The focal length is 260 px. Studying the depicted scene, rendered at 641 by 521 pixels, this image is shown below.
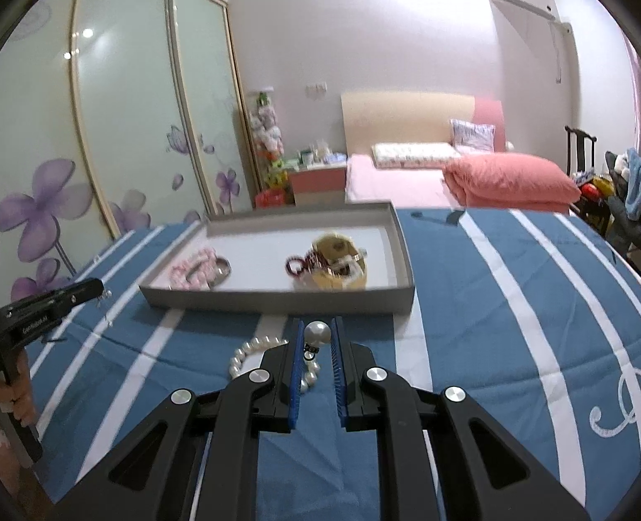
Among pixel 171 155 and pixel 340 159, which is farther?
pixel 340 159

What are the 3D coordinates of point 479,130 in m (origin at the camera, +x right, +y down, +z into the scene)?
(1.337, -1.085, 1.640)

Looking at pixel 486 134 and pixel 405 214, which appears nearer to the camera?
pixel 405 214

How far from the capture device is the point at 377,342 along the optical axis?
212 millimetres

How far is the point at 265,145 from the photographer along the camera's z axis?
1.97 metres

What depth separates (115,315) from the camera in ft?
0.92

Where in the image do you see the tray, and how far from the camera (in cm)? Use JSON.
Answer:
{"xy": [276, 301], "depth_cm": 24.1}

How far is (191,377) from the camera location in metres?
0.20

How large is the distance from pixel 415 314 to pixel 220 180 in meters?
1.82

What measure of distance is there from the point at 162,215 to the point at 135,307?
1.12 meters

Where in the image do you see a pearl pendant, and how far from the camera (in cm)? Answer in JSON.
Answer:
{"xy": [317, 334], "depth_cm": 11.9}

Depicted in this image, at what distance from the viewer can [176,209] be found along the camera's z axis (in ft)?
4.25

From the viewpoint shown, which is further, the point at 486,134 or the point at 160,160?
the point at 486,134

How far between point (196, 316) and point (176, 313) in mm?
32

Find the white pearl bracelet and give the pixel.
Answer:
(255, 353)

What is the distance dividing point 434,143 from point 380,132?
472mm

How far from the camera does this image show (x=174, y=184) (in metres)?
1.27

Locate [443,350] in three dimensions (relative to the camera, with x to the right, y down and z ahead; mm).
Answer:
(105, 76, 191)

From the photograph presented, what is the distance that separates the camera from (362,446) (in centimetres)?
13.7

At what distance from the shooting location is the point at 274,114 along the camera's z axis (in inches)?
74.02
